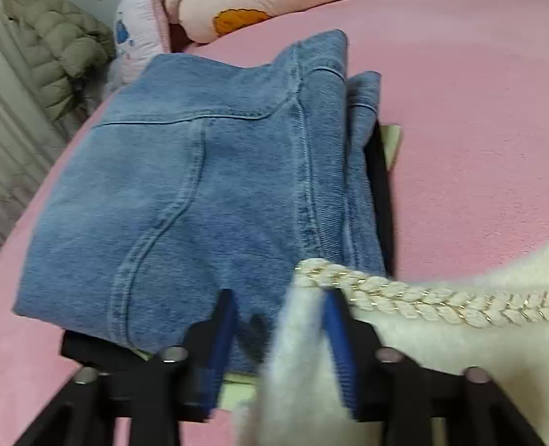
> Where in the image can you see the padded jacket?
(58, 42)
